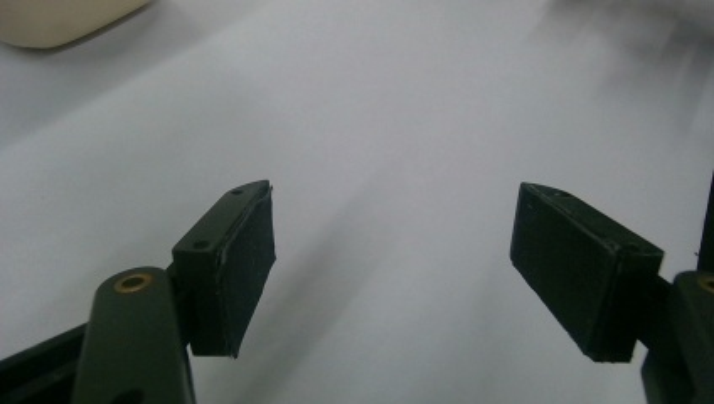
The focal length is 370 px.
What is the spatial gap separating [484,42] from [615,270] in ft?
0.687

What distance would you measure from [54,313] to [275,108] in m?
0.119

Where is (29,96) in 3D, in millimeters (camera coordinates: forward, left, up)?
(155, 140, 45)

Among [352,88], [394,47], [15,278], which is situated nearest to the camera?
[15,278]

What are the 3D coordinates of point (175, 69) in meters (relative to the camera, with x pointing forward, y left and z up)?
(0.177, 0.088, 0.064)

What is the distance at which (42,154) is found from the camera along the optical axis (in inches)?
5.71

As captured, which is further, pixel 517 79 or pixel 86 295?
pixel 517 79

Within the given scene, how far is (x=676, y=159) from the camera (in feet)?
0.745

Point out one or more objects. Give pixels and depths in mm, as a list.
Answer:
- cup [59,19]: 152 mm

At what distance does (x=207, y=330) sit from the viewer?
0.237ft

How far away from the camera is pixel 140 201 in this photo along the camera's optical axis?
0.145 metres

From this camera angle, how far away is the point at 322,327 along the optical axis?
139mm

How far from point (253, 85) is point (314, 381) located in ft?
0.454

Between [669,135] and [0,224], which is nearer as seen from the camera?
[0,224]

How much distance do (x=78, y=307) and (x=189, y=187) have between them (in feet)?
0.186

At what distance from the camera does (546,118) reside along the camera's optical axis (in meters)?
0.219

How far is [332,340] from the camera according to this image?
0.137 m

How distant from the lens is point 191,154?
159mm
